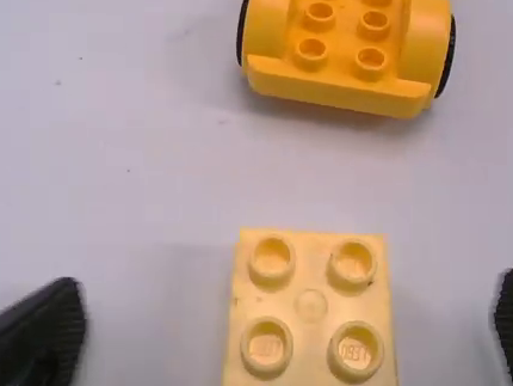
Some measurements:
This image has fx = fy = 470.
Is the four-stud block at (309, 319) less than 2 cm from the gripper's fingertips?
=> Yes.
